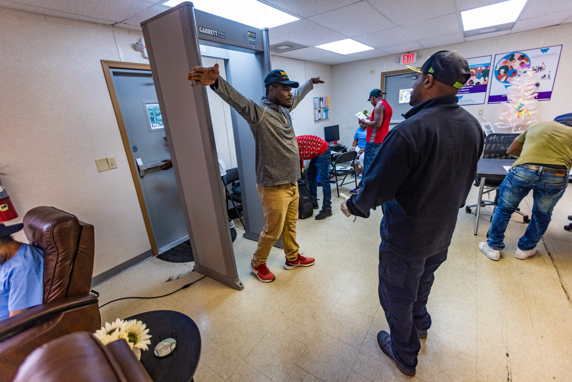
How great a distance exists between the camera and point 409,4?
2.46 m

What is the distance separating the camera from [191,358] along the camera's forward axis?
1102 mm

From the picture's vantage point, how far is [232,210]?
3.83 meters

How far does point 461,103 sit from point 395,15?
306 centimetres

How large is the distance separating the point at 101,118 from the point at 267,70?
64.0 inches

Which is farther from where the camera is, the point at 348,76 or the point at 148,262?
the point at 348,76

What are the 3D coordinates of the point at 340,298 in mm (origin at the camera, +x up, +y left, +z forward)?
(-882, -451, 2035)

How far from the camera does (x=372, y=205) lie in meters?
1.16

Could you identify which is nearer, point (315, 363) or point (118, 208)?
point (315, 363)

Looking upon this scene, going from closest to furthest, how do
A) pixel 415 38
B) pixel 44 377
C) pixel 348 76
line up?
1. pixel 44 377
2. pixel 415 38
3. pixel 348 76

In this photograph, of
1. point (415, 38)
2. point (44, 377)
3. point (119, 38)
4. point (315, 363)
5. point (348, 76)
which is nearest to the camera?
point (44, 377)

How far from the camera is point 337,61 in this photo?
5.56m

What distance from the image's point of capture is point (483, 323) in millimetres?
1734

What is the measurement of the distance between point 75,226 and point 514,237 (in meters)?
3.97

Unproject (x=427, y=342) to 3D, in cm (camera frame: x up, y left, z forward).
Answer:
(-99, -93, 163)

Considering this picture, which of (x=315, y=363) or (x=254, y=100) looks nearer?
(x=315, y=363)

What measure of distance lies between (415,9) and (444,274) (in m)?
2.70

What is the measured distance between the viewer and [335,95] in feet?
20.6

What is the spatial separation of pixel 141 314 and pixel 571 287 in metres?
3.16

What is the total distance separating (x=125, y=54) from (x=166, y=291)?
233cm

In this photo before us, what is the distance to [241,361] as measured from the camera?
1571 mm

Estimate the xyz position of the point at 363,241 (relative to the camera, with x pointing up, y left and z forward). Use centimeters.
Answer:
(-58, -89, 287)

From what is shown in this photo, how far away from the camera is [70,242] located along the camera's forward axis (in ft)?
4.64
